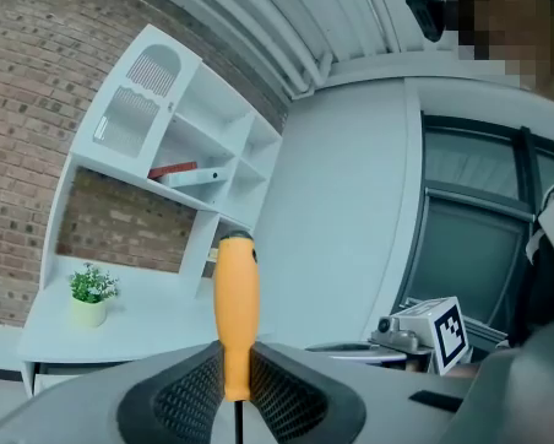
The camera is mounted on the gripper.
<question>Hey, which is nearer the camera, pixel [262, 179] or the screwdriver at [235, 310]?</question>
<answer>screwdriver at [235, 310]</answer>
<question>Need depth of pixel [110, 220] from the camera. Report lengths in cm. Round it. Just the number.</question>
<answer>70</answer>
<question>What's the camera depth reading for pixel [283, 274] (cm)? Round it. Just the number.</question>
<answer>122</answer>
